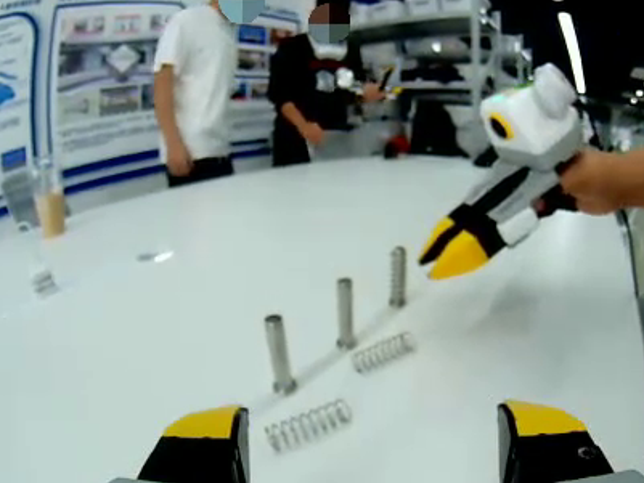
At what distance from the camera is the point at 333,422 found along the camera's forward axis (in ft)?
0.623

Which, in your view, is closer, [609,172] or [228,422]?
[228,422]

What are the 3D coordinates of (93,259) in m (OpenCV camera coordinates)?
(-0.383, 0.026, 0.476)

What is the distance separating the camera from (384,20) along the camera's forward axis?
2237 mm

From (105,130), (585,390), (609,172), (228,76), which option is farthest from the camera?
(105,130)

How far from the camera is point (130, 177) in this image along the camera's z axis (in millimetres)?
1978

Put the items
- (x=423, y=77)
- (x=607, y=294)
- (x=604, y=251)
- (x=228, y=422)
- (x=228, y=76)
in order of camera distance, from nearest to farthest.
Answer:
(x=228, y=422), (x=607, y=294), (x=604, y=251), (x=228, y=76), (x=423, y=77)

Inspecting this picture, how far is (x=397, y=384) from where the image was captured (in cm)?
22.1

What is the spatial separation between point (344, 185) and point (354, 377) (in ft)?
2.511

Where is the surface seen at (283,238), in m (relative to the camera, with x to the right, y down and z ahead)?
(-0.061, -0.005, 0.533)

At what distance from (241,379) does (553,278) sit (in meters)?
0.366

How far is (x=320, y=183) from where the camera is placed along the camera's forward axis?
0.979 metres

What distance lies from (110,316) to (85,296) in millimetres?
86

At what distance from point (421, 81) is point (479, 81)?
1.752ft

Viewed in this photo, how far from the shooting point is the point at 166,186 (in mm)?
2187

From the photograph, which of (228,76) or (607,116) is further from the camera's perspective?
(607,116)

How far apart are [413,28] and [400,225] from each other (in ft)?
8.003

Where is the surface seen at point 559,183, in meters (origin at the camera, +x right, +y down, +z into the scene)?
(0.183, -0.047, 0.215)

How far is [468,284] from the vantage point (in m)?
0.356

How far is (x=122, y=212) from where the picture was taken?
2.544ft

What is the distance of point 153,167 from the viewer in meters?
2.083

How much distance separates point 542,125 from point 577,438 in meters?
0.230

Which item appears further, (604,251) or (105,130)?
(105,130)
